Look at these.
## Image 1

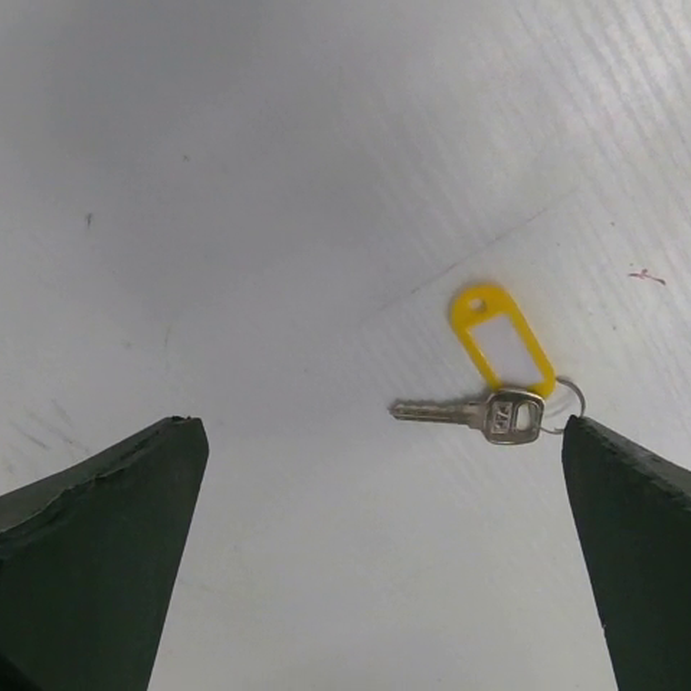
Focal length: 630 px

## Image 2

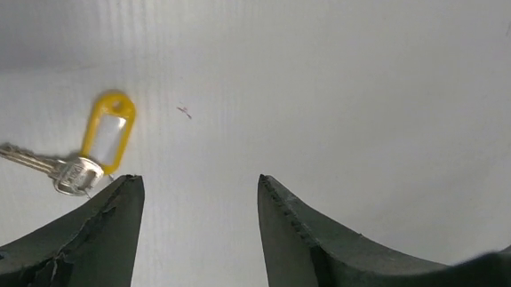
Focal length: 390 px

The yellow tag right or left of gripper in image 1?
Right

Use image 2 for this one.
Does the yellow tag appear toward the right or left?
Left

